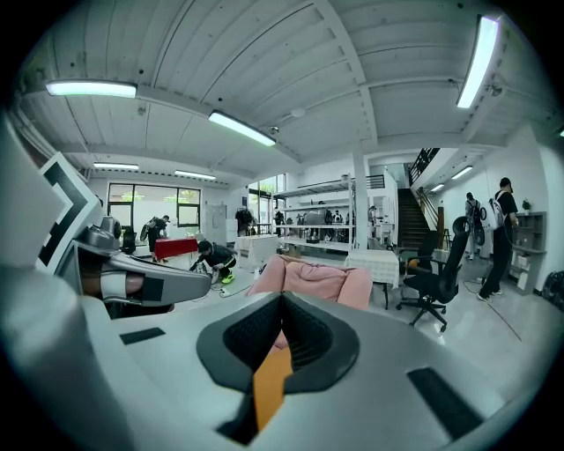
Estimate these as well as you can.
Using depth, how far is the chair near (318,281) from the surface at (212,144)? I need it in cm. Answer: Roughly 319.4 cm in a straight line.
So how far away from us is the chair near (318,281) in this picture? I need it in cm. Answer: 66.7 cm or so.
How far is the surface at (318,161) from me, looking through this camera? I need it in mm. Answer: Looks like 2995 mm.
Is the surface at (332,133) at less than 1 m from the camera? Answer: No
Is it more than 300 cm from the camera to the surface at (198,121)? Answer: No
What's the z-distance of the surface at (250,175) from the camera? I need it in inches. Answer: Approximately 164.1 in.
